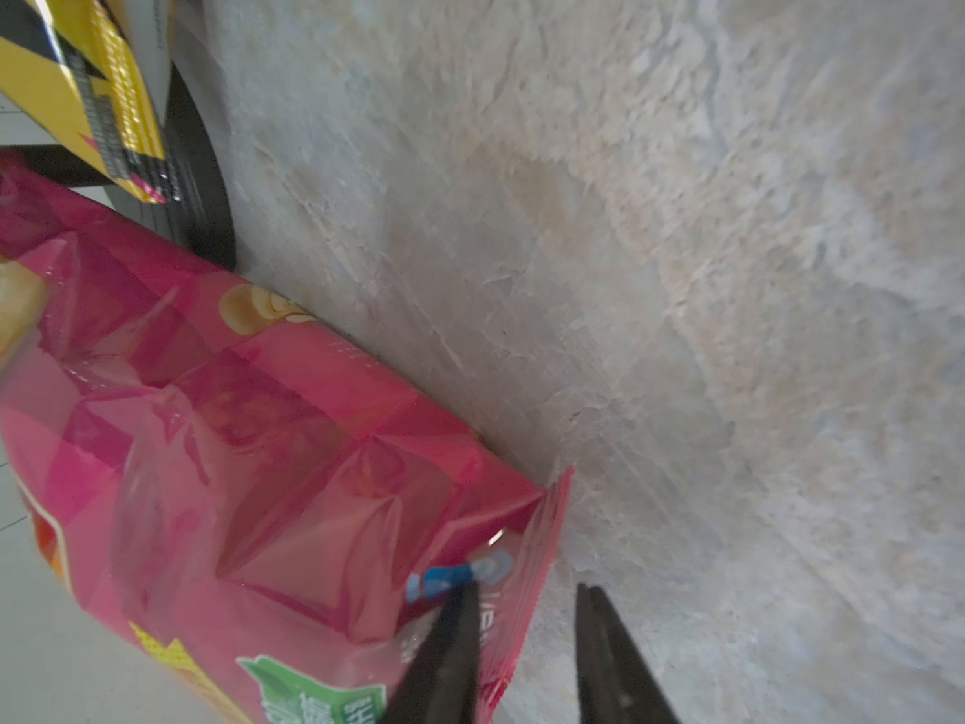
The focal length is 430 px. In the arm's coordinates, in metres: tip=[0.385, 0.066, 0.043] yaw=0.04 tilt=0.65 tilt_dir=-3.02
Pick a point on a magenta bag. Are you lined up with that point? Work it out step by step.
Magenta bag: at (161, 375)
Where the gripper would land if lowered vertically: (533, 596)
Error right in the picture ~ -0.109 m
Error up in the picture ~ 0.025 m
Picture right, in the arm's axes = (cos(yaw), sin(yaw)) = (cos(0.04), sin(0.04)) = (0.999, 0.040)
Picture up, in the arm's axes = (-sin(yaw), cos(yaw)) = (-0.040, 0.999)
Move = error right * picture right + error up * picture up = -0.109 * (0.999, 0.040) + 0.025 * (-0.040, 0.999) = (-0.110, 0.021) m
New position = tip + move = (0.385, 0.066) + (-0.110, 0.021) = (0.275, 0.087) m
Distance to move = sqrt((-0.110)**2 + 0.021**2) = 0.112 m
Lined up (within 0.02 m)? 0.112 >= 0.02, so no
